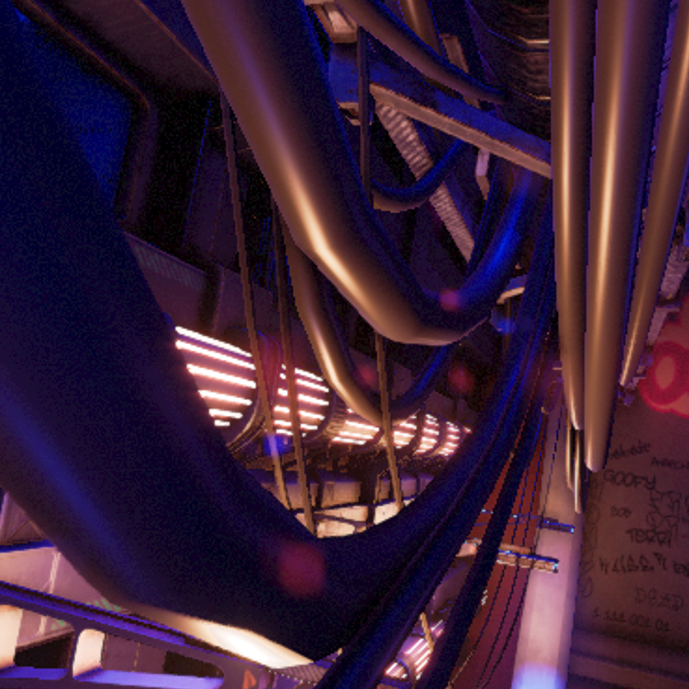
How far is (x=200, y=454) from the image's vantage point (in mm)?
600

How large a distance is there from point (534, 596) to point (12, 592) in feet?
43.0

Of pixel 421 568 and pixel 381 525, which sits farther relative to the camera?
pixel 381 525

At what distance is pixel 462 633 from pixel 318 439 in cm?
584

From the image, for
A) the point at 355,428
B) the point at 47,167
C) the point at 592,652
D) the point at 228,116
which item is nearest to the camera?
the point at 47,167

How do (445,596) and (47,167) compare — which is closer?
(47,167)

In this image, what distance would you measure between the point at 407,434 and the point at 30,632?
6.42m

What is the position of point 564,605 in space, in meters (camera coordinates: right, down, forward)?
(5.26, 6.23, 13.39)

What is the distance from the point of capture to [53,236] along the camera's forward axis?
17.1 inches

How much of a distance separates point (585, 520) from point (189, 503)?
57.5ft

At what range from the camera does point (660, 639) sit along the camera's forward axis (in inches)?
574

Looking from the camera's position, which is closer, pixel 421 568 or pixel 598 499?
pixel 421 568

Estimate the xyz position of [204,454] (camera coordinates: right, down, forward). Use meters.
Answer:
(-0.14, 0.11, 0.61)

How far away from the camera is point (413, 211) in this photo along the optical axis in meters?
10.7

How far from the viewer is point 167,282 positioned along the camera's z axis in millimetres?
5262

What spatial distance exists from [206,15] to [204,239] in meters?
5.41

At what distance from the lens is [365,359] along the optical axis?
9.29 metres

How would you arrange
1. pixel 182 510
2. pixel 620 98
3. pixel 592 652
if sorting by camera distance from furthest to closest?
pixel 592 652
pixel 620 98
pixel 182 510

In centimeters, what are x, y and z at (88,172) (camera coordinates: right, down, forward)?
(-19, -12, 47)

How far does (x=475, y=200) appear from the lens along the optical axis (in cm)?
1510

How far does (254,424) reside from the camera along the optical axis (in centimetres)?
555

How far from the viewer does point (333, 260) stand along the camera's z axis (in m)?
1.47

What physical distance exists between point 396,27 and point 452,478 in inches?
60.0
